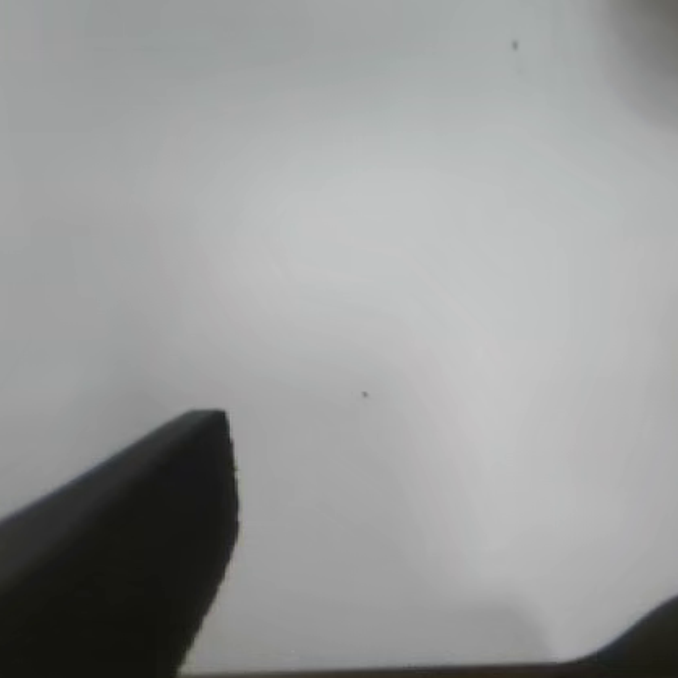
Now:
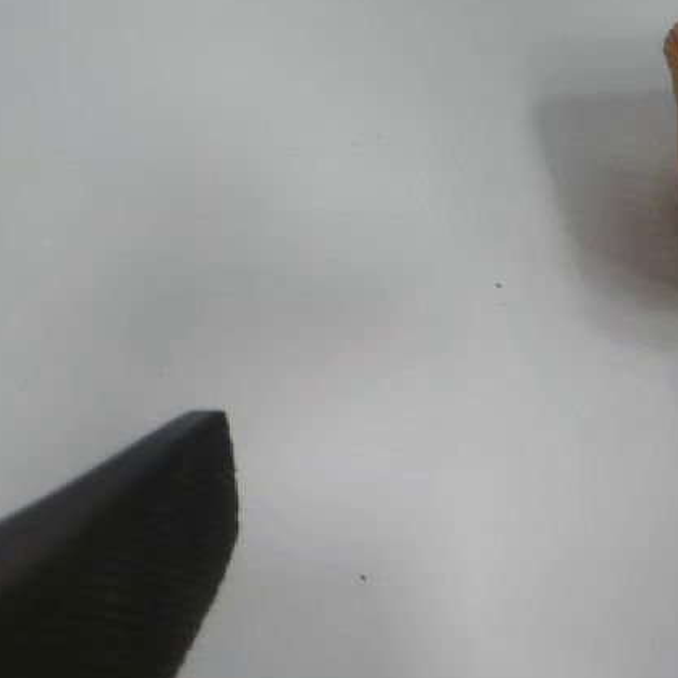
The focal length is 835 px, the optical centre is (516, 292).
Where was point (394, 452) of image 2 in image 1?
[396, 246]
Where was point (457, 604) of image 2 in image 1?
[467, 416]
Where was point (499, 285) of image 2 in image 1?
[519, 40]
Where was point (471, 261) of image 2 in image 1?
[486, 6]
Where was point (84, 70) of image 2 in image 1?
out of view
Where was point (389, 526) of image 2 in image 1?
[393, 331]
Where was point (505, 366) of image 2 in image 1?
[524, 145]
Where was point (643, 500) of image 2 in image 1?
[673, 308]
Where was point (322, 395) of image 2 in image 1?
[313, 176]
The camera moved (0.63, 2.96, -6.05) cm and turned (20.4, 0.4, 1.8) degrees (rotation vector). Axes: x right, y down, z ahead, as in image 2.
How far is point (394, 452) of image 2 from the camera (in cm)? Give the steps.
Same point in image 1: (396, 246)
Lens distortion: small
Without the rotation = (396, 246) rotated by (-20.4, -0.4, -1.8) degrees = (388, 555)
Shift in y = 555 - 452 = 103 px
Pixels from centre = 555 - 292 = 263 px
Depth = (focal length × move down - pixels from centre × move ahead) / shift = (835 × 2.96 - 263 × (-6.05)) / 103 = (2471.6 - (-1591.15)) / 103 = 4062.75 / 103 = 39.4 cm
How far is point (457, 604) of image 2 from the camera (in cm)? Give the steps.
Same point in image 1: (467, 416)
Lens distortion: small
Without the rotation = (467, 416) rotated by (-20.4, -0.4, -1.8) degrees = (464, 754)
Shift in y = 754 - 604 = 150 px
Pixels from centre = 754 - 292 = 462 px
Depth = (focal length × move down - pixels from centre × move ahead) / shift = (835 × 2.96 - 462 × (-6.05)) / 150 = (2471.6 - (-2795.1)) / 150 = 5266.7 / 150 = 35.1 cm
